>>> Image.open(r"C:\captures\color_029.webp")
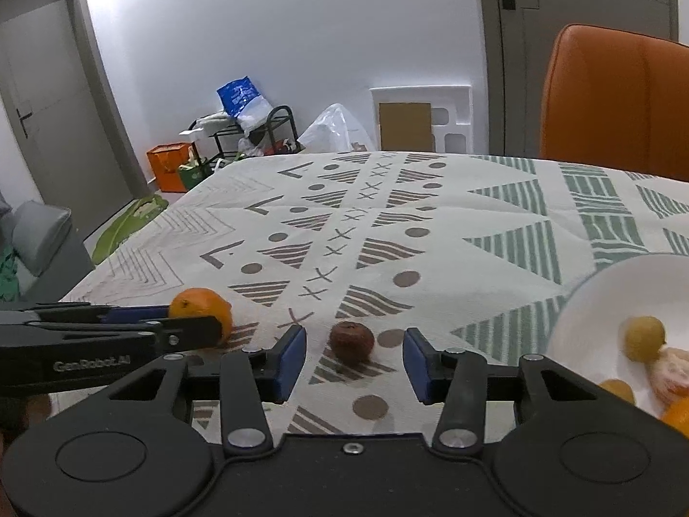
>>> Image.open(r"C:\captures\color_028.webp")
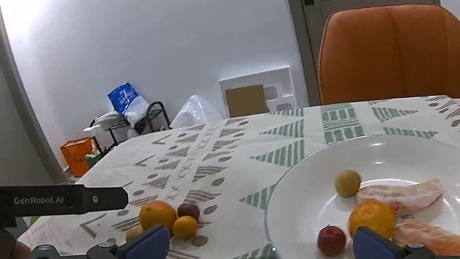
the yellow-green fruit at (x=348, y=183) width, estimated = 2.6 centimetres
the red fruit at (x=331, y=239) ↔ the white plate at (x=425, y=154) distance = 14.2 centimetres
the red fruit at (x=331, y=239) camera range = 21.6 centimetres
